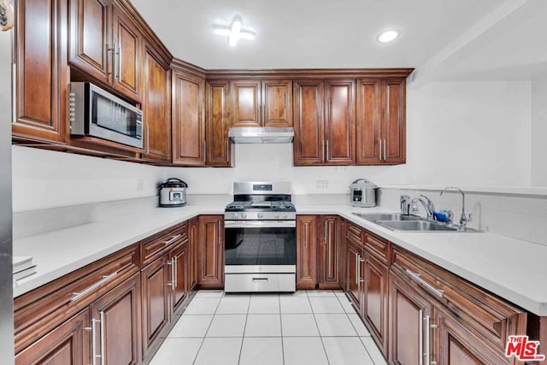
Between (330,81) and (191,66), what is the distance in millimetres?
1503

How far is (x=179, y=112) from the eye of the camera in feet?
8.57

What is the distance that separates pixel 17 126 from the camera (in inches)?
38.5

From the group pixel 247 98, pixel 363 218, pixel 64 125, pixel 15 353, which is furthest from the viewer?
pixel 247 98

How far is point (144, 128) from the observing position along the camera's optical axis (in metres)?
2.07

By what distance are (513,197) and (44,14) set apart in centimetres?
241

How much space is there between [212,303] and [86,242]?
1465 mm

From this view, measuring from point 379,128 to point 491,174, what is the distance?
5.03 ft

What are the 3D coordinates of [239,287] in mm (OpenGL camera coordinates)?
(-337, -1051, -2564)

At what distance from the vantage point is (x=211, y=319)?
2.17 m

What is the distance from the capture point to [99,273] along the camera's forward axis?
44.6 inches

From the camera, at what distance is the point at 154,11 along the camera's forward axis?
1.82 m

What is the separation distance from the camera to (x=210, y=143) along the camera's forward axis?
2852 millimetres

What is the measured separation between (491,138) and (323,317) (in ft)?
9.53

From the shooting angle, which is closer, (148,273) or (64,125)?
(64,125)

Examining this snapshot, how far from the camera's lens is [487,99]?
308 centimetres

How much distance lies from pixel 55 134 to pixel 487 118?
4.07m

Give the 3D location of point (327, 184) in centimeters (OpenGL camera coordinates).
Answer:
(66, -2, -314)

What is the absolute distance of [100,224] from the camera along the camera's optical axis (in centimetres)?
179

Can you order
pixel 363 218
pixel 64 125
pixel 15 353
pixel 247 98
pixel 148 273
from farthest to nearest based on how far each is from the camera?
pixel 247 98
pixel 363 218
pixel 148 273
pixel 64 125
pixel 15 353

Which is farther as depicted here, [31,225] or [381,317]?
[381,317]

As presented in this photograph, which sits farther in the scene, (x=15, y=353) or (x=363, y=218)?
(x=363, y=218)

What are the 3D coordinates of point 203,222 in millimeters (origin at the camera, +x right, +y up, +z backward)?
(-707, -408, -2605)
